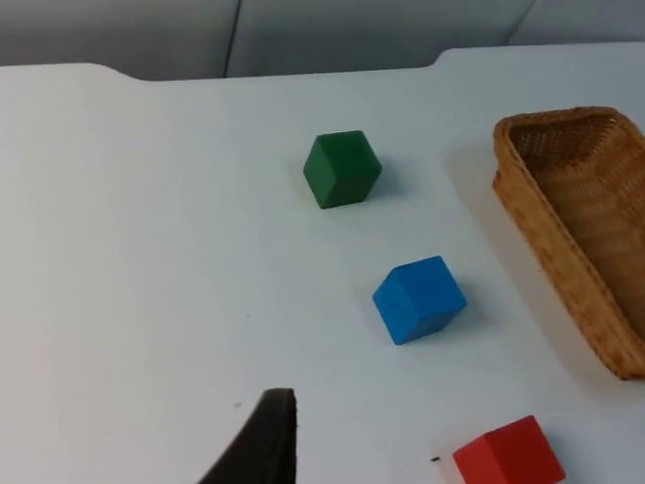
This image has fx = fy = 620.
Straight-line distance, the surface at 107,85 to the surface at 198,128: 9.4 centimetres.
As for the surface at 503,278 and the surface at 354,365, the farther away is the surface at 503,278.
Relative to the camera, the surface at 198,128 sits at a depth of 59.6 centimetres.
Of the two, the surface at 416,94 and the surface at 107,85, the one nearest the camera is the surface at 107,85.
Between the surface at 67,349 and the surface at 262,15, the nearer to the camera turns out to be the surface at 67,349.
